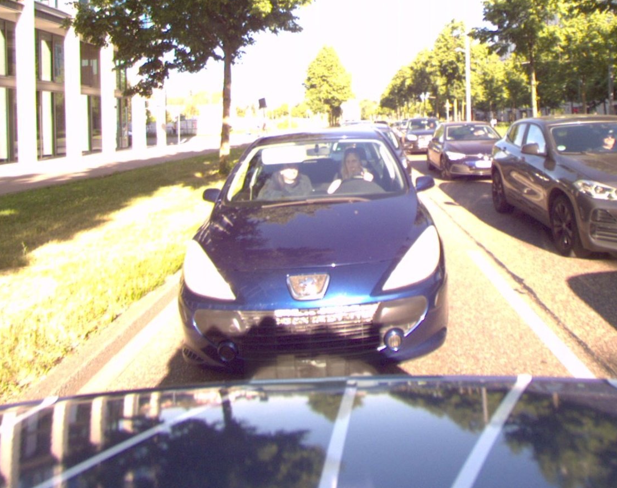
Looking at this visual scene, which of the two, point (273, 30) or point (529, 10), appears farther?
point (529, 10)

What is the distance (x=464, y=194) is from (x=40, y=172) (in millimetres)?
15747

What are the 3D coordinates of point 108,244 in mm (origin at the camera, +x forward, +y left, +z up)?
(7264, 2641, 40)

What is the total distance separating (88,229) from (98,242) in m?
1.11

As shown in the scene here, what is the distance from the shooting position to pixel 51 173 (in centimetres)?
1884

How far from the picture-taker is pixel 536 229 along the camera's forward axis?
7.19 metres

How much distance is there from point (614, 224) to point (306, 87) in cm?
5027

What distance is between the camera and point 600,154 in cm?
639

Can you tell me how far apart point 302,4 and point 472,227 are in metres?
8.04

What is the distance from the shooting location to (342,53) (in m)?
61.3

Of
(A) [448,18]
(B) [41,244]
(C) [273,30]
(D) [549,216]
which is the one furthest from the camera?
(A) [448,18]

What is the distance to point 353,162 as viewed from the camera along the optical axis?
444cm

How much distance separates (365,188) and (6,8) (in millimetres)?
5911

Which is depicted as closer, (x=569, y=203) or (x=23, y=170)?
(x=569, y=203)

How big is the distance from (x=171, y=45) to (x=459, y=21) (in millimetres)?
33322

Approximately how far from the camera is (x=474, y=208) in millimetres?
9095

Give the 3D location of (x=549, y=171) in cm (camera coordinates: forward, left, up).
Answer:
(574, -288, 84)

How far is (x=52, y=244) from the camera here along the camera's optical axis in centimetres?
763

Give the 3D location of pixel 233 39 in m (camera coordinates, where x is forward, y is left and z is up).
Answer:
(13.86, 2.15, 5.80)

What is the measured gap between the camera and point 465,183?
1201cm

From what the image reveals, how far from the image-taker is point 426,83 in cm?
5313

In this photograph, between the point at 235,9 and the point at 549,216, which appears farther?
the point at 235,9

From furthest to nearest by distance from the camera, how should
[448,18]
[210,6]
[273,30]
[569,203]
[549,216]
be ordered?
[448,18] > [273,30] > [210,6] > [549,216] > [569,203]
